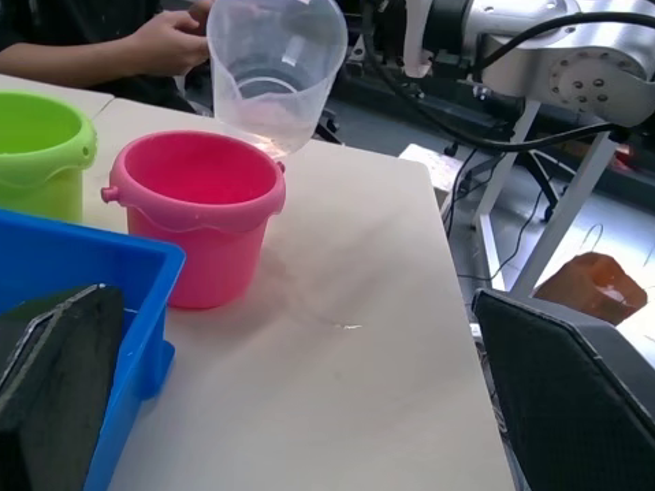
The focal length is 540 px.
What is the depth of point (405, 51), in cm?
36.6
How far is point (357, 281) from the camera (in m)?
0.44
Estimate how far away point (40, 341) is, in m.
0.07
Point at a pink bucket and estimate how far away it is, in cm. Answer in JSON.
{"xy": [198, 192], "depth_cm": 40.3}
